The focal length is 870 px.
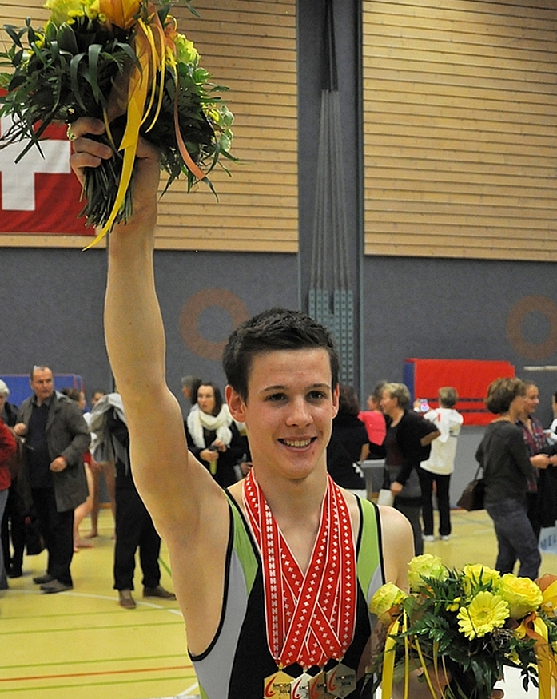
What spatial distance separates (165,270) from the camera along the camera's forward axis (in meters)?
12.5

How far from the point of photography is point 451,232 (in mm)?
13534

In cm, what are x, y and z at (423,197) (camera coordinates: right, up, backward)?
(222, 233, -1339)

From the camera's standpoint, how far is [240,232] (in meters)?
12.7

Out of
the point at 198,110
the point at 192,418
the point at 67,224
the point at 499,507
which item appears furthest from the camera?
the point at 67,224

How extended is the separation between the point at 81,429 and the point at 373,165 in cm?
742

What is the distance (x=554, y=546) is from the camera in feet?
29.5

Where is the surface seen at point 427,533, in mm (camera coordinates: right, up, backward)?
(1612, -1993, -9428)

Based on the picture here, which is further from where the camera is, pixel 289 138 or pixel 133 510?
pixel 289 138

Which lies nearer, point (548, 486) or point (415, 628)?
point (415, 628)

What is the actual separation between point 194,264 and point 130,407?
11.0 m

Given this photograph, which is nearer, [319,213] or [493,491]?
[493,491]

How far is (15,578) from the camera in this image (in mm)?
7900

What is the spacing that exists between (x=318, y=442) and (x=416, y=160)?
12073mm

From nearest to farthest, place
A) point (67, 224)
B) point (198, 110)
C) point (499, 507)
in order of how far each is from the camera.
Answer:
point (198, 110) < point (499, 507) < point (67, 224)

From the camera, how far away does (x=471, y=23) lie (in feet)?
44.3

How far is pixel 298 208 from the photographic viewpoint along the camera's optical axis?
1299 cm

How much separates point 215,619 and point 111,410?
16.8 ft

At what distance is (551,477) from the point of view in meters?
6.98

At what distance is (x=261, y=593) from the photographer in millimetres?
1820

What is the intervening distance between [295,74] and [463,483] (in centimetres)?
646

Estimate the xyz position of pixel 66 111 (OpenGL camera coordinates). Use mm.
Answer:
(-357, 401, -1476)

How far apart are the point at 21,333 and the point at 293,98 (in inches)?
205
